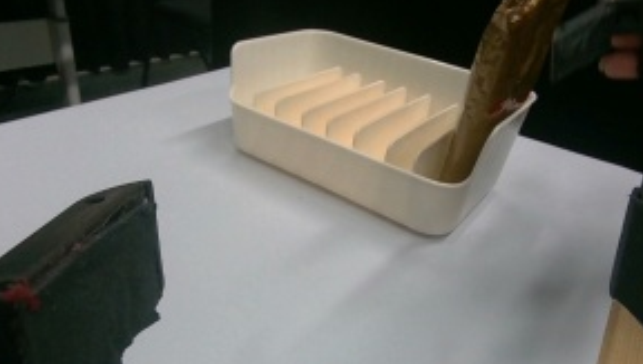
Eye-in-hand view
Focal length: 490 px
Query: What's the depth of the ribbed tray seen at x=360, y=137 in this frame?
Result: ~365mm
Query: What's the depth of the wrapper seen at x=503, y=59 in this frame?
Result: ~312mm
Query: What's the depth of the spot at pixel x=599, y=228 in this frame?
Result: ~389mm
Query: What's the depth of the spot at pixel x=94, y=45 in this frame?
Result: ~2324mm
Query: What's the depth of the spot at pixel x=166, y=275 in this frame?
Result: ~296mm
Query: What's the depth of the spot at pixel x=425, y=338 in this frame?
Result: ~270mm
